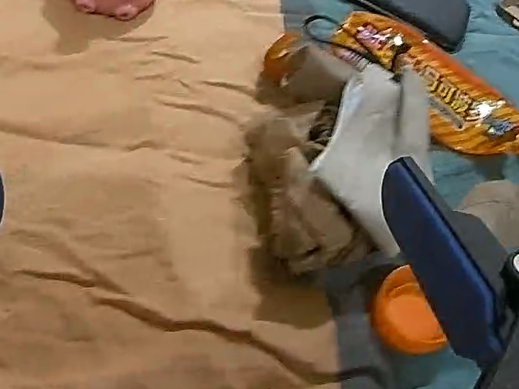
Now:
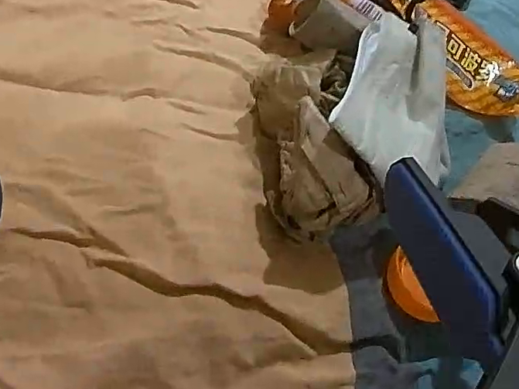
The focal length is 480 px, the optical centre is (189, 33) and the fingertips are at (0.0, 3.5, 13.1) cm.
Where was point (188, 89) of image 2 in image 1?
[185, 140]
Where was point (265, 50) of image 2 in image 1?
[260, 102]
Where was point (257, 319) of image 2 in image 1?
[249, 352]
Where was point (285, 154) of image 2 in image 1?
[275, 200]
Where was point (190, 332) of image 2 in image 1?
[185, 364]
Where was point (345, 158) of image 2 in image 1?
[329, 204]
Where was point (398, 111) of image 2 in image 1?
[380, 158]
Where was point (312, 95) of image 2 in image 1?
[299, 145]
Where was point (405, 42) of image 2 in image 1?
[388, 92]
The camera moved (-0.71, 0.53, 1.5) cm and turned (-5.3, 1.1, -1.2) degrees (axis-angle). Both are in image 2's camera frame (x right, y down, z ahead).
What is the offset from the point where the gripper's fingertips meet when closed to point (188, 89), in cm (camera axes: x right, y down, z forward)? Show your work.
Match in image 1: (185, 140)
Lens distortion: small
Corrected for the turn = (185, 140) rotated by (5.3, -1.1, 1.2) degrees = (174, 94)
Disparity in x = 174 - 188 = -14 px
Pixels from centre = 174 - 189 = -15 px
Depth = (focal length * move right - pixels from centre * move ahead) / disparity = (480 * (-0.71) - (-15) * 1.5) / (-14) = (-340.8 - (-22.5)) / (-14) = -318.3 / (-14) = 22.7 cm
Right of the camera = (x - centre x) * depth / focal length = (188 - 189) * 22.7 / 480 = 0.0 cm
Down from the camera = (y - centre y) * depth / focal length = (89 - 33) * 22.7 / 480 = 2.6 cm
Offset = (right, down, depth) - fingertips = (0.0, 2.6, 22.7) - (0.0, 3.5, 13.1) = (0.0, -0.9, 9.6) cm
Between the fingers? no
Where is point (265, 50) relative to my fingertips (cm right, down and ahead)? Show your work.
Match in image 1: (260, 102)
Lens distortion: small
Corrected for the turn = (260, 102) rotated by (5.3, -1.1, 1.2) degrees = (249, 58)
Disparity in x = 249 - 265 = -16 px
Pixels from centre = 249 - 189 = 60 px
Depth = (focal length * move right - pixels from centre * move ahead) / disparity = (480 * (-0.71) - 60 * 1.5) / (-16) = (-340.8 - 90) / (-16) = -430.8 / (-16) = 26.9 cm
Right of the camera = (x - centre x) * depth / focal length = (265 - 189) * 26.9 / 480 = 4.3 cm
Down from the camera = (y - centre y) * depth / focal length = (50 - 33) * 26.9 / 480 = 1.0 cm
Offset = (right, down, depth) - fingertips = (4.3, 1.0, 26.9) - (0.0, 3.5, 13.1) = (4.3, -2.5, 13.8) cm
Between the fingers? no
